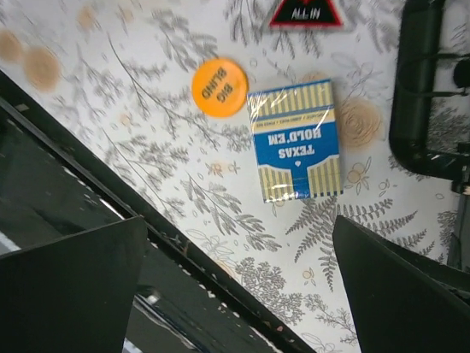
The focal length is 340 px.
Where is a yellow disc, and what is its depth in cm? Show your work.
Pixel: (220, 82)
Edges: (220, 58), (220, 117)
Size in the image = 117 - 58 = 59 px
Actual size ≈ 4.8 cm
Distance = focal length · actual size / size in the image = 340 · 4.8 / 59 = 27.7 cm
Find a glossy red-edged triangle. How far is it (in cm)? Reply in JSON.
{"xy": [308, 5], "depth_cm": 25.0}
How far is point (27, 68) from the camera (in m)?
0.317
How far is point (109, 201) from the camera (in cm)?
33.3
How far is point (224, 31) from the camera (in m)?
0.273
